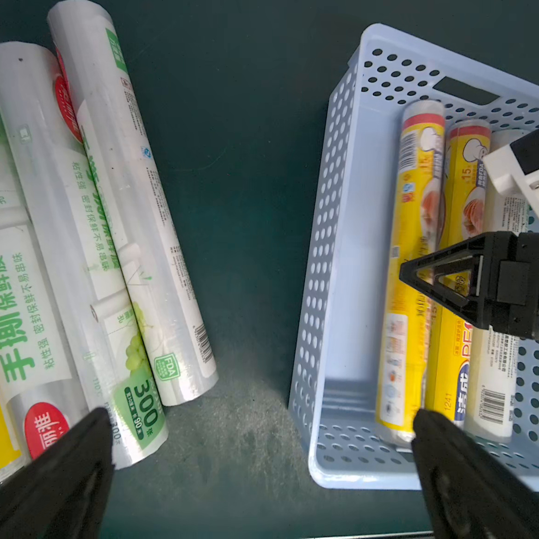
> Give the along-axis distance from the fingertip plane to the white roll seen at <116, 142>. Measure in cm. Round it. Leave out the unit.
18
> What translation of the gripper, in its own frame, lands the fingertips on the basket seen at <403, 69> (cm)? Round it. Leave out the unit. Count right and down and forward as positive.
(12, -10, 26)
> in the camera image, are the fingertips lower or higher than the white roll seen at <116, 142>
Lower
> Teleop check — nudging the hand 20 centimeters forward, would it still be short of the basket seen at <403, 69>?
Yep
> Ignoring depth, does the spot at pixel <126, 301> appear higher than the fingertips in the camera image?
Yep
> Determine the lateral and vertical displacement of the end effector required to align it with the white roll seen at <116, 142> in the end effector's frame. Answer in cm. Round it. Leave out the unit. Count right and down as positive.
(-11, -5)
